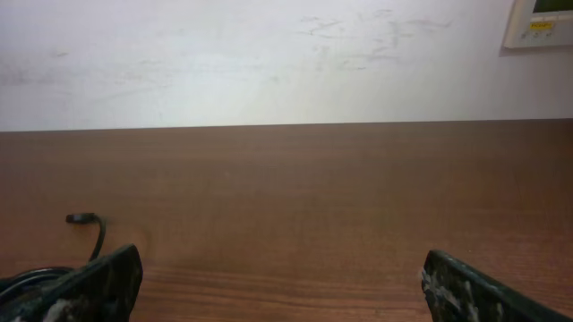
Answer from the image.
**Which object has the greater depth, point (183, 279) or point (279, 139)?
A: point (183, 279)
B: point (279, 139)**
B

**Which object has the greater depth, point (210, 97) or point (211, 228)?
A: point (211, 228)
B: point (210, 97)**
B

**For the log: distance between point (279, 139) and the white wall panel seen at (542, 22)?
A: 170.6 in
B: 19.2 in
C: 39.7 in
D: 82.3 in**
B

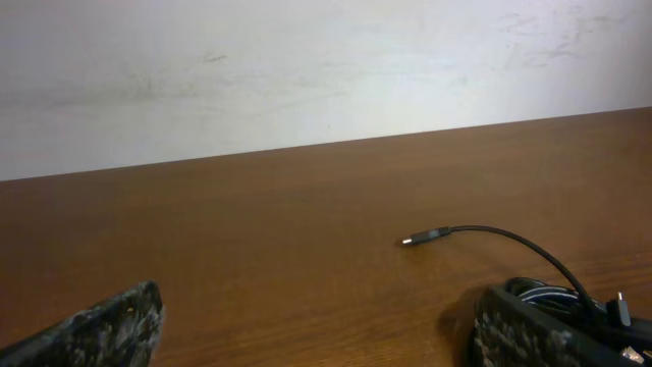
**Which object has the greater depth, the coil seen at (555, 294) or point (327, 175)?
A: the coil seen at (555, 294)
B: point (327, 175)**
B

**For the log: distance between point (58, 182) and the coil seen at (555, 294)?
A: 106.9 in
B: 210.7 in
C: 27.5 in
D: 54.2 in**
C

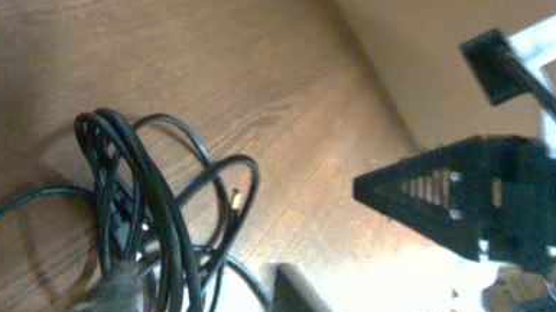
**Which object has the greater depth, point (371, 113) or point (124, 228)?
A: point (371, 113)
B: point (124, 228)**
A

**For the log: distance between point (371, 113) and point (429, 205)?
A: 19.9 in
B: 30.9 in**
A

